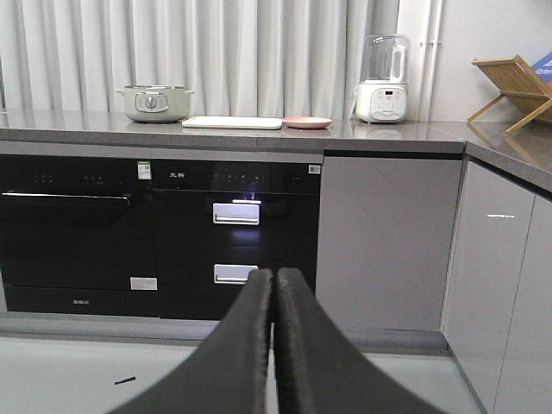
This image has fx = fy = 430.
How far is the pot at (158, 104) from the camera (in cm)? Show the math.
Real size ≈ 23.9 cm
Edges: (124, 104), (187, 104)
Size in pixels = 187 − 124 = 63 px
Depth = focal length × real size / size in pixels = 430 × 23.9 / 63 = 163.1 cm
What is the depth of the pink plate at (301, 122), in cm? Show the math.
Real size ≈ 17.9 cm
Edges: (284, 122), (330, 122)
Size in pixels = 330 − 284 = 46 px
Depth = focal length × real size / size in pixels = 430 × 17.9 / 46 = 167.3 cm
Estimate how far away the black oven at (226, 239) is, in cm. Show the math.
Real size ≈ 58.3 cm
Edges: (157, 238), (317, 242)
Size in pixels = √((317 − 157)² + (242 − 238)²) = 160 px
Depth = focal length × real size / size in pixels = 430 × 58.3 / 160 = 156.7 cm
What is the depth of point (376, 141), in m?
1.426
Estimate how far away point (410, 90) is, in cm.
197.4
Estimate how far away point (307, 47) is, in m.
1.935
